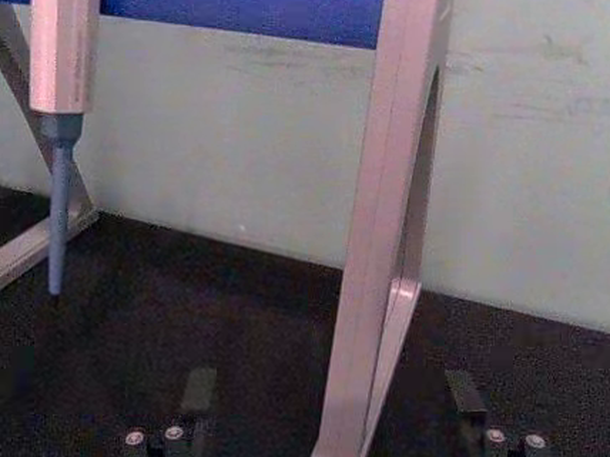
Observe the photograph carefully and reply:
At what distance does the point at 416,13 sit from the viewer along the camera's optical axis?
0.699 ft

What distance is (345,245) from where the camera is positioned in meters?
0.444

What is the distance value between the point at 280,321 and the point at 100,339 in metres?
0.119

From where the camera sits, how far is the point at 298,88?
0.390 meters

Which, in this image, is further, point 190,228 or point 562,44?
point 190,228

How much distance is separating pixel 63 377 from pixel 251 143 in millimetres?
206

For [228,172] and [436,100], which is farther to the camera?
[228,172]

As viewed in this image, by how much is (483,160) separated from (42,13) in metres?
0.268

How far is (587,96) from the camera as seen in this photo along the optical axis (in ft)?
1.072

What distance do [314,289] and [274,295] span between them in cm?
3.0

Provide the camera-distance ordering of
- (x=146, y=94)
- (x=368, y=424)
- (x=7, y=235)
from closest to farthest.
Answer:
(x=368, y=424) < (x=146, y=94) < (x=7, y=235)

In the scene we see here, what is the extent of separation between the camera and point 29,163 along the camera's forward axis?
518 mm

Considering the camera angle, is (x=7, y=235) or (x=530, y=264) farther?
(x=7, y=235)

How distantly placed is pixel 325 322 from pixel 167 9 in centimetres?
22.9

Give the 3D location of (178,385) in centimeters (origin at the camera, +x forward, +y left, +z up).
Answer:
(33.9, 7.6, -9.4)

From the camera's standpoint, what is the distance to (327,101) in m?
0.389

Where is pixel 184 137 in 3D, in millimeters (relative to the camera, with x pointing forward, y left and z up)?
(442, 95, 72)

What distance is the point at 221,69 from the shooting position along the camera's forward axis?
0.402 m

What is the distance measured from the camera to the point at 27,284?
1.357ft

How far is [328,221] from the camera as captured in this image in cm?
43.8

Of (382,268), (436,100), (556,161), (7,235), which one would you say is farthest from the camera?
(7,235)

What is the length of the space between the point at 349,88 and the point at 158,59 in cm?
14.8

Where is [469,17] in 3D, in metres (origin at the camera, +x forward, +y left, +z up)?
(0.326, -0.097, 0.125)
